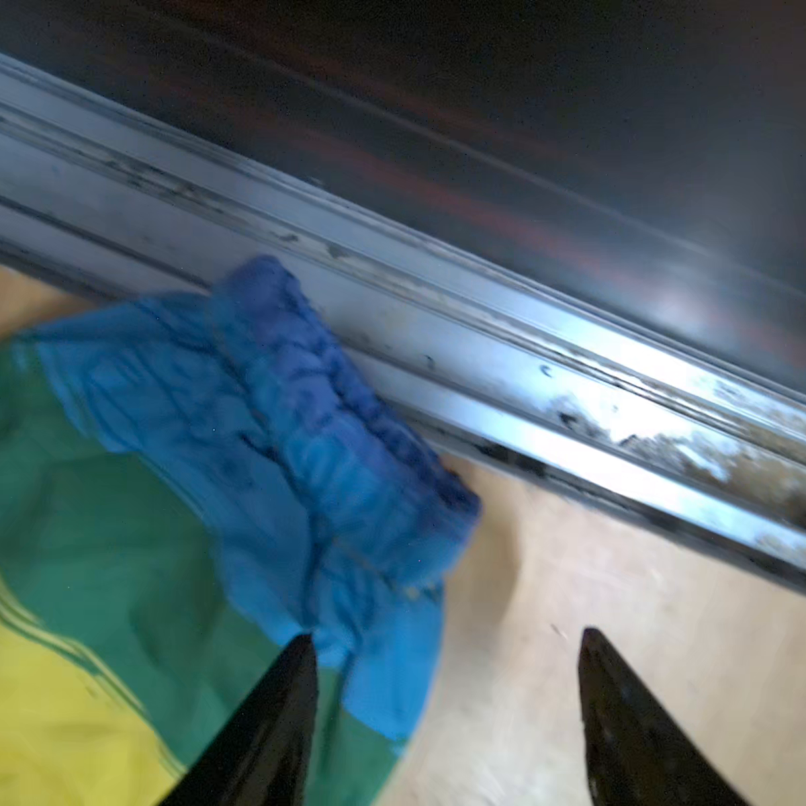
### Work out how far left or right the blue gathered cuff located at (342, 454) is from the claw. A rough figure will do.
Left 0.02 m

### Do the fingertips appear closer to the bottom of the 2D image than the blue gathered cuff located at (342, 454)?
Yes

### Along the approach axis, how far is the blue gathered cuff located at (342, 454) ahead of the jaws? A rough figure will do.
0.03 m

